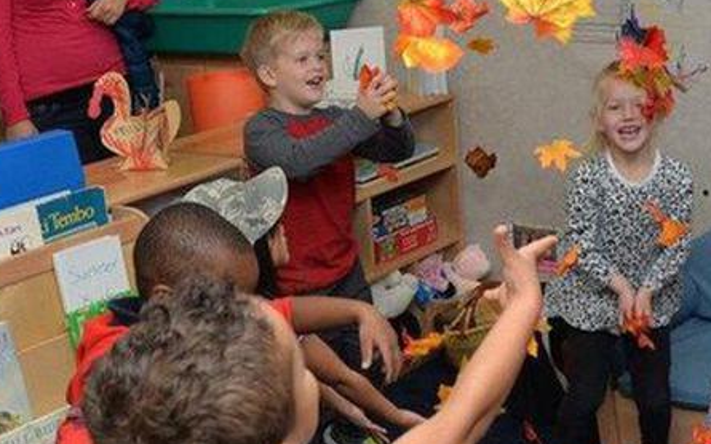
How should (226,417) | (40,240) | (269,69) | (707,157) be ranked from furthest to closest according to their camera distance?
(707,157) → (269,69) → (40,240) → (226,417)

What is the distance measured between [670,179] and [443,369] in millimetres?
1232

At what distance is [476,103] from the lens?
177 inches

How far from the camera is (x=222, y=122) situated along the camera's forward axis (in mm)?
4109

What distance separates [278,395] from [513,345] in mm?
373

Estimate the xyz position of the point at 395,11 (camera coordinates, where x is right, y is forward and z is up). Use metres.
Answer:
(0.14, 4.54, 0.74)

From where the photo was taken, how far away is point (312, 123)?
130 inches

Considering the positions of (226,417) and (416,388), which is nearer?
(226,417)

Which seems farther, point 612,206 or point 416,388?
point 416,388

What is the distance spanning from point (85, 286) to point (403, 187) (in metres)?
1.98

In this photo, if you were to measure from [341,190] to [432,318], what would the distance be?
1071mm

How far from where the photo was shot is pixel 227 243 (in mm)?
2222

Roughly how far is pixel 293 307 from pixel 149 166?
95cm

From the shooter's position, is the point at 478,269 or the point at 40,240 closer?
the point at 40,240

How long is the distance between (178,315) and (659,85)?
92.6 inches

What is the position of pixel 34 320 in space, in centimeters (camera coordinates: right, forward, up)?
(-66, 270, -21)

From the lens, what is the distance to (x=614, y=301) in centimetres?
341

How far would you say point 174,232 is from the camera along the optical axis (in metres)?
2.25

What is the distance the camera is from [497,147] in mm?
4491

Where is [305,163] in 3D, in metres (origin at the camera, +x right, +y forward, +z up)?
(-0.12, 3.21, 0.14)

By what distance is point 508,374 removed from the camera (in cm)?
156

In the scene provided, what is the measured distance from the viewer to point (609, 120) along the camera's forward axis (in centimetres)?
339

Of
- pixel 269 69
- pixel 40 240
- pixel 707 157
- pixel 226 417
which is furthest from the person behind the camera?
pixel 707 157
